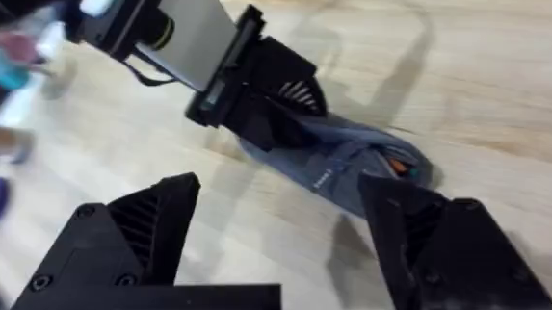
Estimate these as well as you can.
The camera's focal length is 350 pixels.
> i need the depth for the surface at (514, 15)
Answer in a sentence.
It's 34.9 cm away.
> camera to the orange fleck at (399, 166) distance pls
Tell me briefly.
Looks like 29.8 cm.
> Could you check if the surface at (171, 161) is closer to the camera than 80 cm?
yes
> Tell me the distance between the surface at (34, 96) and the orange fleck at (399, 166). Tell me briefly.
Looks like 79.9 cm.
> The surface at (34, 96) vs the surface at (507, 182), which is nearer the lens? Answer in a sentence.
The nearer one is the surface at (507, 182).
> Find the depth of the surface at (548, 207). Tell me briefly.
About 29.7 cm from the camera.
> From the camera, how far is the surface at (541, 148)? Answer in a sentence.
I'd say 31.1 cm.
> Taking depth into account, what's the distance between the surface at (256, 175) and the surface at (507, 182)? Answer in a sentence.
It comes to 26.4 cm.
